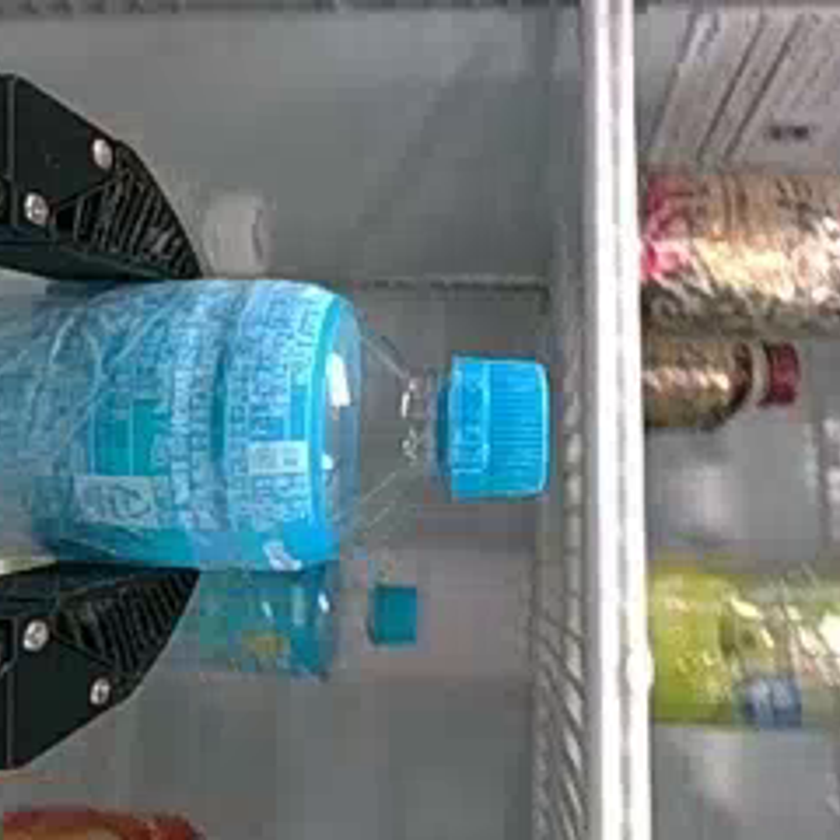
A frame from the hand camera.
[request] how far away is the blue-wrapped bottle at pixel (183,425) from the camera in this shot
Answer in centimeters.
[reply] 15.3 centimeters
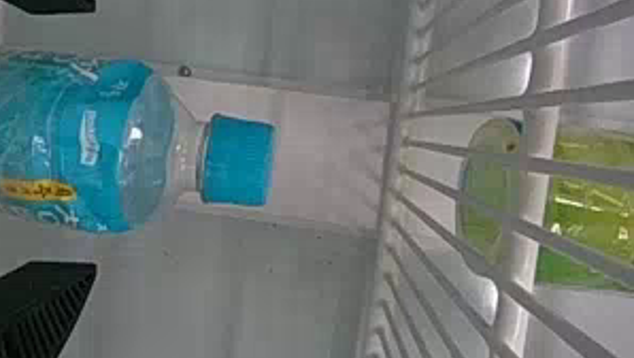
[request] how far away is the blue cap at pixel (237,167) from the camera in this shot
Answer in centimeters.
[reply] 15.4 centimeters
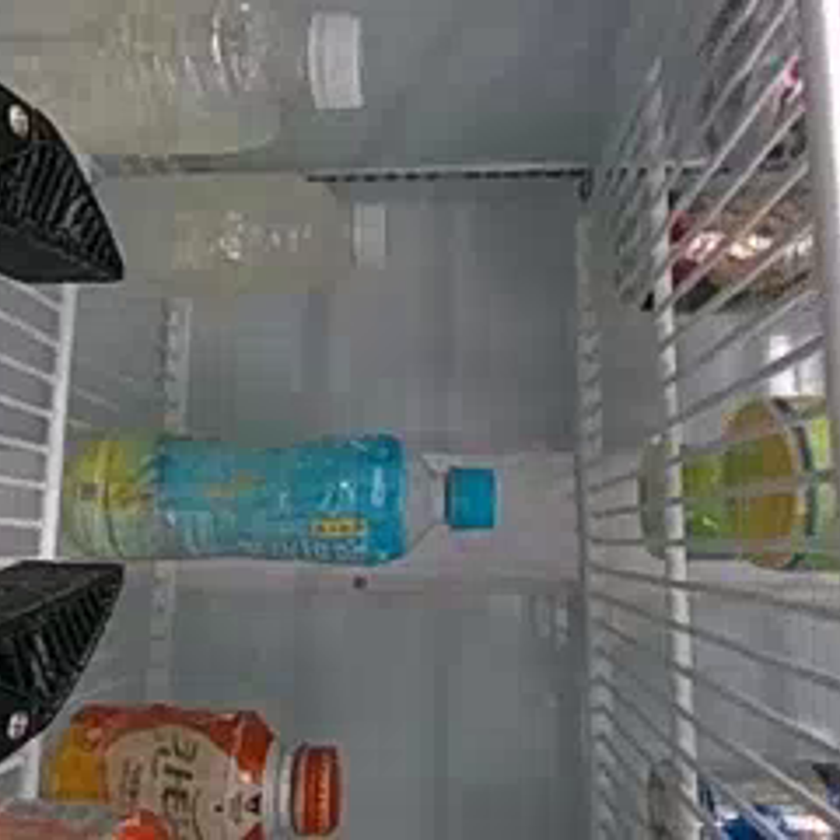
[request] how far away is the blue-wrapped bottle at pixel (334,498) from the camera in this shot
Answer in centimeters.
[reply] 34.2 centimeters
